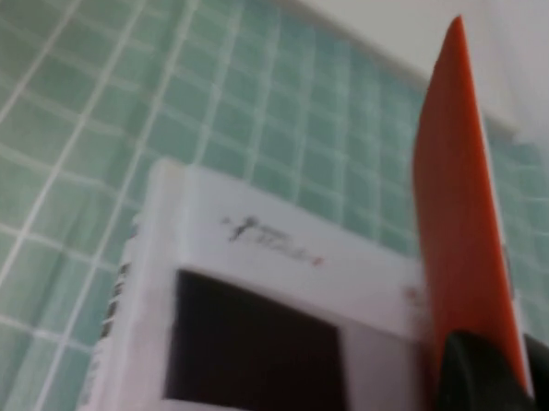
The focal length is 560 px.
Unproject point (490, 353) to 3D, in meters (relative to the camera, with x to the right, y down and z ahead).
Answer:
(0.038, 0.026, 0.100)

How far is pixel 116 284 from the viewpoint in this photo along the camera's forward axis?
24.0 centimetres

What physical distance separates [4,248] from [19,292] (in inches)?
1.04

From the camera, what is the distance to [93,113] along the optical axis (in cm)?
37.7

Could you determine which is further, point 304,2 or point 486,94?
point 486,94

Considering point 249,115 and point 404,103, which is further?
point 404,103

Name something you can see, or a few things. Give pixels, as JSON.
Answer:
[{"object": "orange sheet", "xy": [457, 199]}]

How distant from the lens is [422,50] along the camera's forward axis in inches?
32.54

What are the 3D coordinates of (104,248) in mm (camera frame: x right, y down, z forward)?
(-100, 25, 328)

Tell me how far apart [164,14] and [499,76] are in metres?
0.631

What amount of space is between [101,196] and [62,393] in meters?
0.125

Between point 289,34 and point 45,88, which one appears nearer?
point 45,88

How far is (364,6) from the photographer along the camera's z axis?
799 millimetres

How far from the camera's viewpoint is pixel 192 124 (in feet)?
1.465

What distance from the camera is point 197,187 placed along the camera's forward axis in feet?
0.822

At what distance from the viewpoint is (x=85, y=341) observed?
0.952 feet

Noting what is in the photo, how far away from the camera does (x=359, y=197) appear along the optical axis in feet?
1.707

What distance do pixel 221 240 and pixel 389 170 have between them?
368 mm
